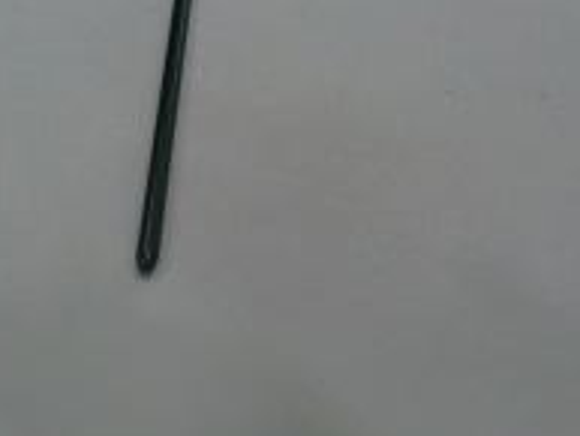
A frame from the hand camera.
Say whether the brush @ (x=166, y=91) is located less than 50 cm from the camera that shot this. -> yes
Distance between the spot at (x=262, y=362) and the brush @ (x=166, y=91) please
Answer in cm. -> approx. 9.0 cm
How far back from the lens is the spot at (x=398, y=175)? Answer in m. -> approx. 0.185 m
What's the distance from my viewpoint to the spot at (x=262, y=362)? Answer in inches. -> approx. 6.1 in
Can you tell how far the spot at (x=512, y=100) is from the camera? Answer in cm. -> approx. 20.1 cm
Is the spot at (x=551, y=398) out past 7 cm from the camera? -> yes
